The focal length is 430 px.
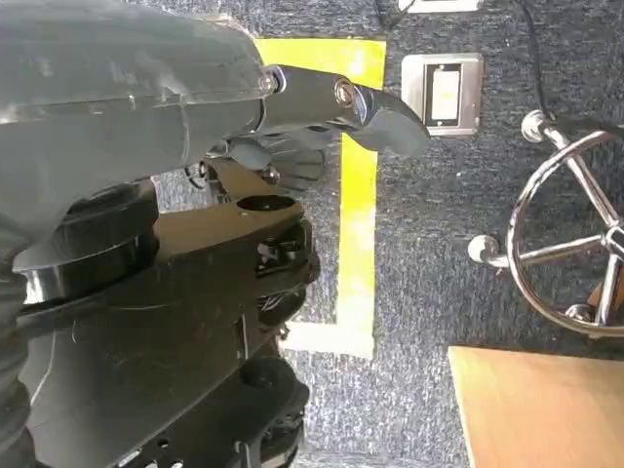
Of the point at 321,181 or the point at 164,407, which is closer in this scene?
the point at 164,407

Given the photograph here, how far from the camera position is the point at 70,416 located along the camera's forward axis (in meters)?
0.16

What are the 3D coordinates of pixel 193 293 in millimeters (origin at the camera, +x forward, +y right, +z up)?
(202, -56, -28)

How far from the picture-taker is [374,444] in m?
0.59

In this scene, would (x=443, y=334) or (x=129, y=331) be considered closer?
(x=129, y=331)

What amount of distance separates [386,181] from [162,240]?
0.35m

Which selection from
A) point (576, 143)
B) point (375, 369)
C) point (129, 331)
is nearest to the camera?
point (129, 331)

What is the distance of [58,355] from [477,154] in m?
0.46

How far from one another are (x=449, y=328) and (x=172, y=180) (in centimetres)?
40.3

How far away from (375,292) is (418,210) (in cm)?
11.9

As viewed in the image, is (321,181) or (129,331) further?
(321,181)

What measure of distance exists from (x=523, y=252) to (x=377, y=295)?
0.18 metres

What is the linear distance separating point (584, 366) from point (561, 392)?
0.07m

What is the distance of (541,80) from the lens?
45.5cm

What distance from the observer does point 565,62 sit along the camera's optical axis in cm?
44.7

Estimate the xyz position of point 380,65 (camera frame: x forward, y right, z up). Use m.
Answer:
(0.471, 0.077, 0.188)

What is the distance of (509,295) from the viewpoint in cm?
51.9

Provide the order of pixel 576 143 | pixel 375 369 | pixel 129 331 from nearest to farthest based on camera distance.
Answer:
pixel 129 331, pixel 576 143, pixel 375 369

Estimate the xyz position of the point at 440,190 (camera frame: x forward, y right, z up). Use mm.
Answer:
(501, 153, 52)

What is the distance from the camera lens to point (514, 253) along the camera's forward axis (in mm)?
449

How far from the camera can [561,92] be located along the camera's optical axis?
45.5cm

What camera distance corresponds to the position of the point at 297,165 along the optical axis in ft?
1.69

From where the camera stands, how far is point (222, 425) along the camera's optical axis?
0.28 meters
